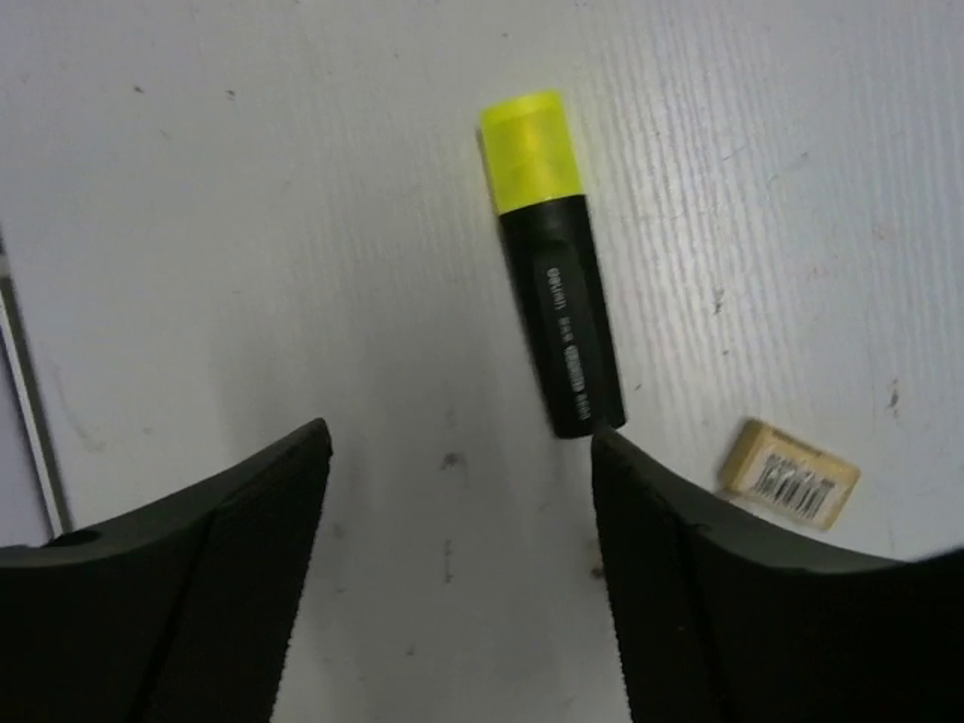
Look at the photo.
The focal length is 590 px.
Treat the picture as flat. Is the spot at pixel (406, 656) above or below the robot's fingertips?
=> Below.
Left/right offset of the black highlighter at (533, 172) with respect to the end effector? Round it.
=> 2 cm to the right.
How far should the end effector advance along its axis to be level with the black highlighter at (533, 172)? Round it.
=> About 7 cm.
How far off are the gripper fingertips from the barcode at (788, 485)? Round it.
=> About 10 cm.
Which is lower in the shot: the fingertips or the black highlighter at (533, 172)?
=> The fingertips.
